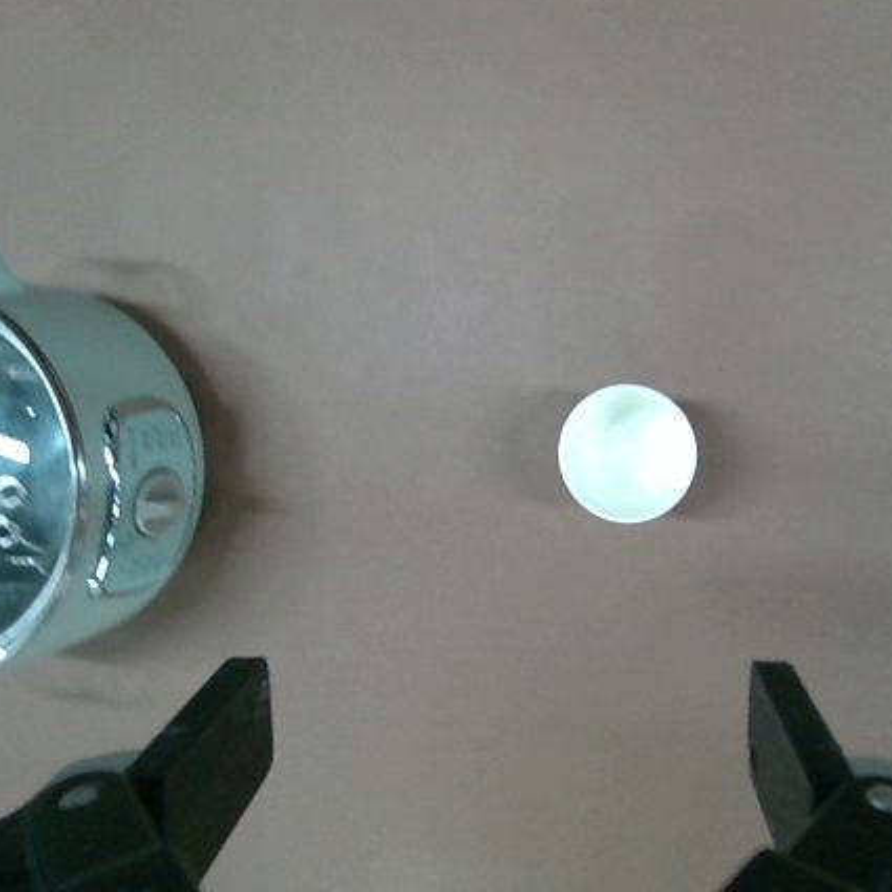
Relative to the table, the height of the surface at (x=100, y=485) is 5 in.
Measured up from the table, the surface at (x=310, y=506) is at 0 in.
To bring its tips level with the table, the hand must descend 15 in.
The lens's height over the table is 21 in.
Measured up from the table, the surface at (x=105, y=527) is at 5 in.
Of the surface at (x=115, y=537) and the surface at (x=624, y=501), the surface at (x=115, y=537) is higher.
